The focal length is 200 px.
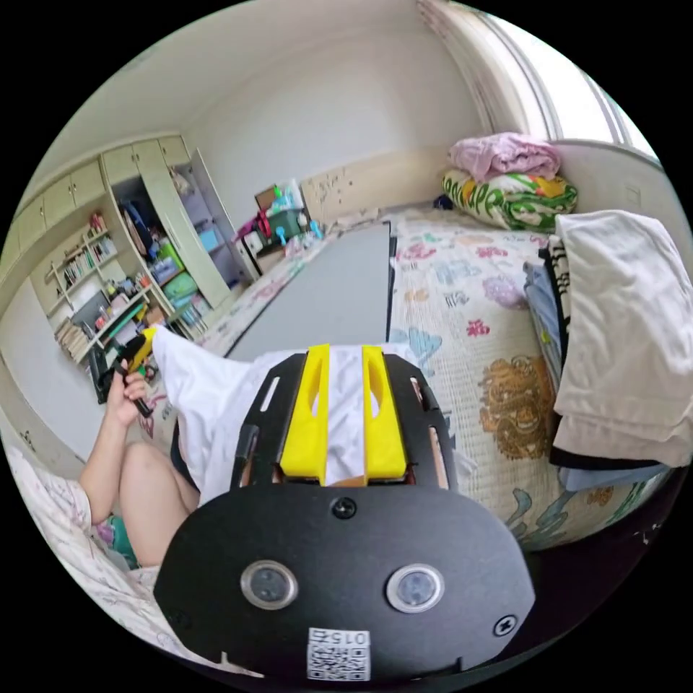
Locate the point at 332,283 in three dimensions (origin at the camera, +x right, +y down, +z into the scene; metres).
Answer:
(-0.074, -0.345, 0.967)

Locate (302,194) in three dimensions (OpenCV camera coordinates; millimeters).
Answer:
(-699, -2482, 2589)

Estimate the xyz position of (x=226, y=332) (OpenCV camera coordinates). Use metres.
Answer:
(-0.672, -0.118, 1.015)

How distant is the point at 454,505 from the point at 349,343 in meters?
0.556

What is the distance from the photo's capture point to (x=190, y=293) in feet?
9.620

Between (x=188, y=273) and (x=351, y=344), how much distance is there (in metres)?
3.881

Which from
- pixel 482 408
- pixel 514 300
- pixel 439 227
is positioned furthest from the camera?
pixel 439 227

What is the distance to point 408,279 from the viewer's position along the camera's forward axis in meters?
0.809

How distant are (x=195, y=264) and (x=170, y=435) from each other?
143.67 inches

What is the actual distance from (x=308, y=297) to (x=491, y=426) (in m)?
0.872

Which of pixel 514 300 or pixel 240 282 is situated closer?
pixel 514 300

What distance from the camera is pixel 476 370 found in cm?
41.5

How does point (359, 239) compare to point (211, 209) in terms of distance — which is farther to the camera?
point (211, 209)

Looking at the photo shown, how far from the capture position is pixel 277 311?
36.75 inches

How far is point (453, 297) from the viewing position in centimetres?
63.2

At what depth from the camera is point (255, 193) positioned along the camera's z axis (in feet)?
8.751

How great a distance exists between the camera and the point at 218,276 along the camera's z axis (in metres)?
3.355

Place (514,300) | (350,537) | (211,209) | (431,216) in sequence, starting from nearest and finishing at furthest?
(350,537), (514,300), (431,216), (211,209)

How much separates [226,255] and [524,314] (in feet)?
15.837

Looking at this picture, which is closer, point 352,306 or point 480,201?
point 352,306

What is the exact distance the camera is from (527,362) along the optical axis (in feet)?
1.216

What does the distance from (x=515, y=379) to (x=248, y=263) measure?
3717mm

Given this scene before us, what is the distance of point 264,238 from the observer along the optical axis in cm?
279.8
